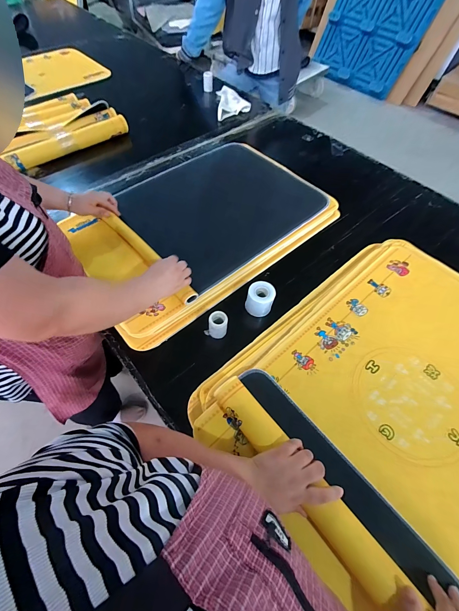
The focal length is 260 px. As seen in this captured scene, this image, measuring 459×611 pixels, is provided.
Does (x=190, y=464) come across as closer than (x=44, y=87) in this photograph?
Yes

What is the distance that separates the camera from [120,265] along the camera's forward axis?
71.5 centimetres

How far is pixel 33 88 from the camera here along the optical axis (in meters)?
1.379

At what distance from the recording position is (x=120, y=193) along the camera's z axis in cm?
90.1

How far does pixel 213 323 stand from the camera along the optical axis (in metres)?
0.598

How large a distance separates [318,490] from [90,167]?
129.9 centimetres

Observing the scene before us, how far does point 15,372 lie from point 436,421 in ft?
2.896

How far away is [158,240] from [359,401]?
2.805 ft

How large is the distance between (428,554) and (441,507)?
0.282 feet

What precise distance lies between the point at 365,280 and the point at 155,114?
48.68 inches

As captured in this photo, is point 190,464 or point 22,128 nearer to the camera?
point 190,464

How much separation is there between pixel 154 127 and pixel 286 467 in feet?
4.687

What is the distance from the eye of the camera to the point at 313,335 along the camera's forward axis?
2.064ft

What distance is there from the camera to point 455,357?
2.026 ft

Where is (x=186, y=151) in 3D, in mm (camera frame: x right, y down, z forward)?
(-180, -627, 1106)

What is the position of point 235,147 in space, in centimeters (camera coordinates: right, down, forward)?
(1.9, -58.0, 101.0)

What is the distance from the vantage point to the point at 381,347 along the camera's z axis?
0.629 m

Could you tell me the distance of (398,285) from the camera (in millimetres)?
745

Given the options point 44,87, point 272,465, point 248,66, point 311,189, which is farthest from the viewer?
point 248,66

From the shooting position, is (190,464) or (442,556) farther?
(442,556)

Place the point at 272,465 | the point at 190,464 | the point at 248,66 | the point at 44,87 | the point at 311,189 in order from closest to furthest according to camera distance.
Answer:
the point at 190,464 → the point at 272,465 → the point at 311,189 → the point at 44,87 → the point at 248,66

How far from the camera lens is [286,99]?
185.3 cm

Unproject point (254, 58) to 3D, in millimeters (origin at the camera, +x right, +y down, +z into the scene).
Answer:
(140, -1469, 1680)
